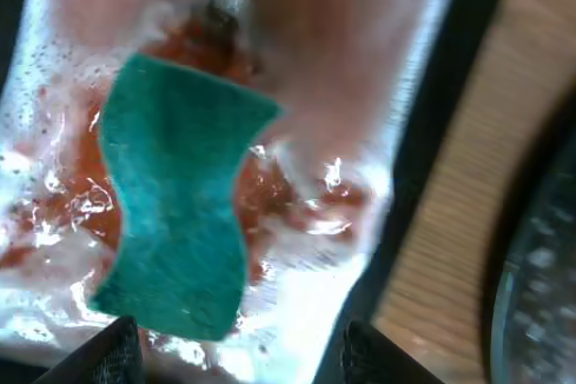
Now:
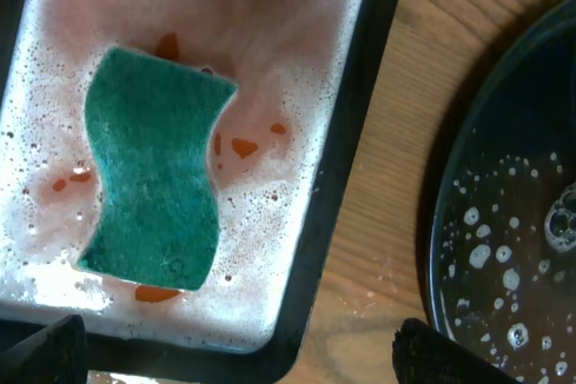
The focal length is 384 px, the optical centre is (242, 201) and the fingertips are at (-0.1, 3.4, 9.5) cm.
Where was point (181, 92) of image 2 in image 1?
[214, 112]
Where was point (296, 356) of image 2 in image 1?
out of view
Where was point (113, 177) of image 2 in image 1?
[132, 206]
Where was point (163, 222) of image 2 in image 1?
[186, 265]
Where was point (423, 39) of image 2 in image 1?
[516, 42]
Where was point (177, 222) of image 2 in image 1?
[201, 264]
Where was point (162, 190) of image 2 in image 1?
[185, 229]
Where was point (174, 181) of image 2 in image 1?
[200, 218]
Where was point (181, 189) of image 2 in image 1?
[207, 225]
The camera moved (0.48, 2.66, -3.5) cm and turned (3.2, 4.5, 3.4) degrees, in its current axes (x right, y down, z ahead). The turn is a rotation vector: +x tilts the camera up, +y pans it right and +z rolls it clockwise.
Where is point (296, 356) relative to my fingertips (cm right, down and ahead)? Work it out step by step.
In image 1: out of view, so can't triangulate
Estimated depth ≈ 22.3 cm
Right of the camera = (x − centre x) × depth ÷ focal length = (296 − 242) × 22.3 ÷ 384 = 3.1 cm
Down from the camera = (y − centre y) × depth ÷ focal length = (356 − 201) × 22.3 ÷ 384 = 9.0 cm
From the fingertips = (right, down, depth) − fingertips = (3.1, 9.0, 22.3) − (-0.1, 3.4, 9.5) = (3.2, 5.6, 12.8) cm
Between the fingers? no
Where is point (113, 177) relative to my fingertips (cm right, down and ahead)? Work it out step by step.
In image 1: (132, 206)
Lens distortion: small
Corrected for the turn = (132, 206) rotated by (-3.2, -4.5, -3.4) degrees = (99, 236)
Shift in y = 236 − 177 = 59 px
Pixels from centre = 236 − 201 = 35 px
Depth = (focal length × move down − pixels from centre × move ahead) ÷ shift = (384 × 2.66 − 35 × (-3.5)) ÷ 59 = (1021.44 − (-122.5)) ÷ 59 = 1143.94 ÷ 59 = 19.4 cm
Right of the camera = (x − centre x) × depth ÷ focal length = (113 − 242) × 19.4 ÷ 384 = -6.5 cm
Down from the camera = (y − centre y) × depth ÷ focal length = (177 − 201) × 19.4 ÷ 384 = -1.2 cm
From the fingertips = (right, down, depth) − fingertips = (-6.5, -1.2, 19.4) − (-0.1, 3.4, 9.5) = (-6.4, -4.6, 9.9) cm
Between the fingers? no
